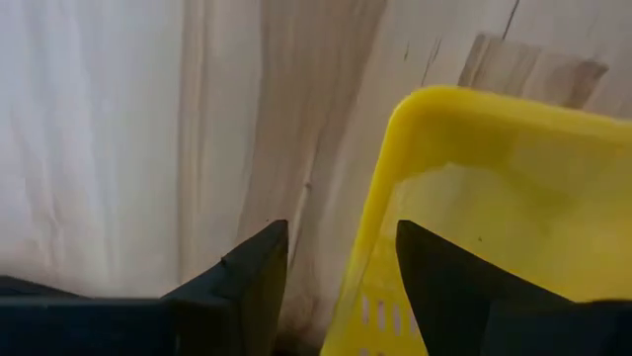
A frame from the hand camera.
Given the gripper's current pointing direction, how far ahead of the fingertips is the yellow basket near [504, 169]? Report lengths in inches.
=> 0.9 inches
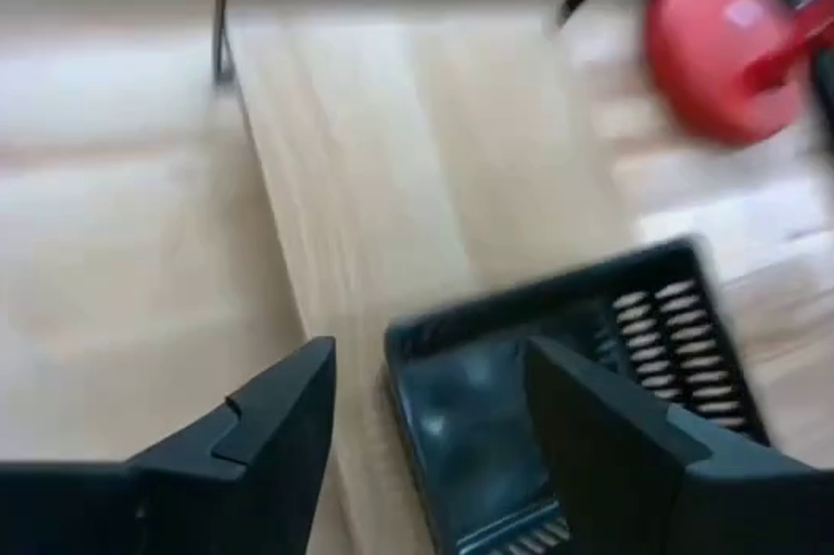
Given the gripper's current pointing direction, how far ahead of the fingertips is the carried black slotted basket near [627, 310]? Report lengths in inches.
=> 5.8 inches
